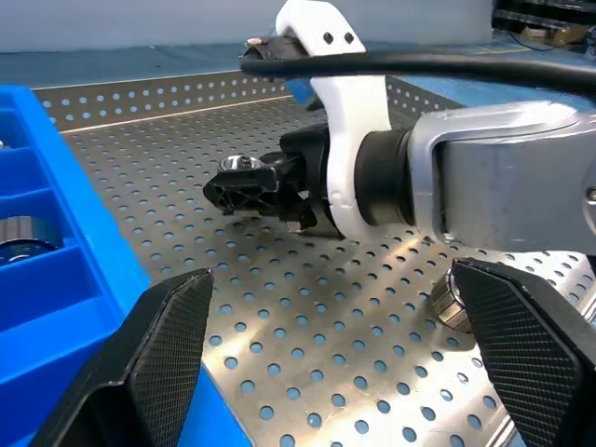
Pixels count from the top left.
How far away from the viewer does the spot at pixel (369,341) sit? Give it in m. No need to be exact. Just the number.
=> 0.20
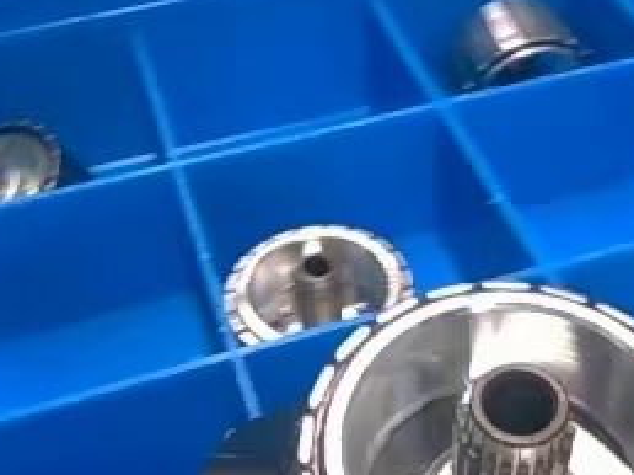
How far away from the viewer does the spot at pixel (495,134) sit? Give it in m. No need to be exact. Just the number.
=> 0.19
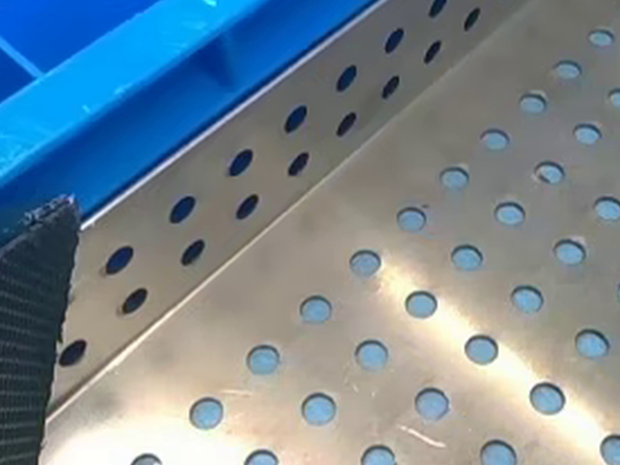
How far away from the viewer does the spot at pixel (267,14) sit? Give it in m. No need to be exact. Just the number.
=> 0.19
